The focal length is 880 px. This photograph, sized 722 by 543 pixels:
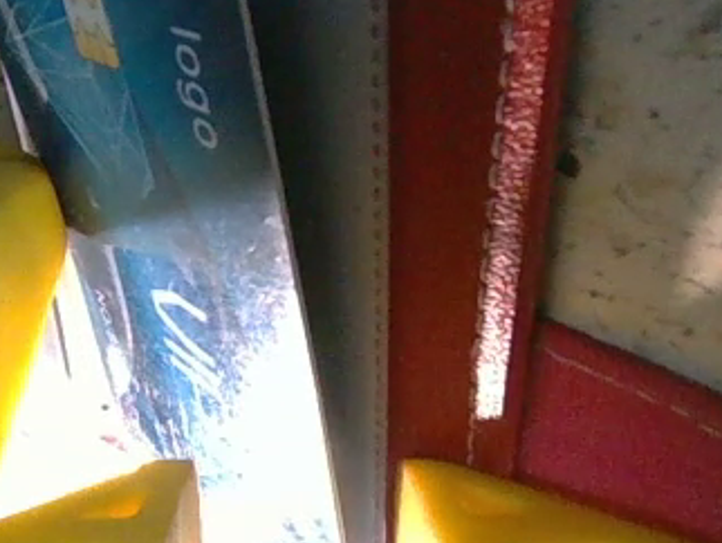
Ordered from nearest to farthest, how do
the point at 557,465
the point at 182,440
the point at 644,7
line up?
the point at 644,7 < the point at 557,465 < the point at 182,440

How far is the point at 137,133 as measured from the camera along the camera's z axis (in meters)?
0.090

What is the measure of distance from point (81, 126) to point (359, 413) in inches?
1.75

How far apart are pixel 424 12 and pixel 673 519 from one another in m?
0.048

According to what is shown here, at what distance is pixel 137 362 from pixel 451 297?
0.058 meters

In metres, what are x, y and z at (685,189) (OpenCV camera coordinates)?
(0.024, -0.006, 0.066)

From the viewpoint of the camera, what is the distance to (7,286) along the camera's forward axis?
0.329 feet

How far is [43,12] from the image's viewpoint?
90 millimetres

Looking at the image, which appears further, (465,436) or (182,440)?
(182,440)

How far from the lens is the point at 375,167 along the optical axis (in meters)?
0.076

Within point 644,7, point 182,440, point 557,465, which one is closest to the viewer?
point 644,7

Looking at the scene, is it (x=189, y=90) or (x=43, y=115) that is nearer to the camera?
(x=189, y=90)

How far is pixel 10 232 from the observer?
100 millimetres

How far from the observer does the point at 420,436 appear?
9.1 centimetres

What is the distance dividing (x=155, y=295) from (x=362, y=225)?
3.7cm

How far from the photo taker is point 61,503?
0.080 m

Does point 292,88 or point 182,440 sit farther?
point 182,440

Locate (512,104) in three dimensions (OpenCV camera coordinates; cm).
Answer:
(1.1, -1.3, 6.7)

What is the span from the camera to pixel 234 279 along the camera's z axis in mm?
92

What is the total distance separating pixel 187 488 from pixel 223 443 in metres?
0.030

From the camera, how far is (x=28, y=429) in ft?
0.583

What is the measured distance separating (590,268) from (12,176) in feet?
0.228

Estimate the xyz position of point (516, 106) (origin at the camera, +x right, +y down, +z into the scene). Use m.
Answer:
(0.012, -0.013, 0.067)
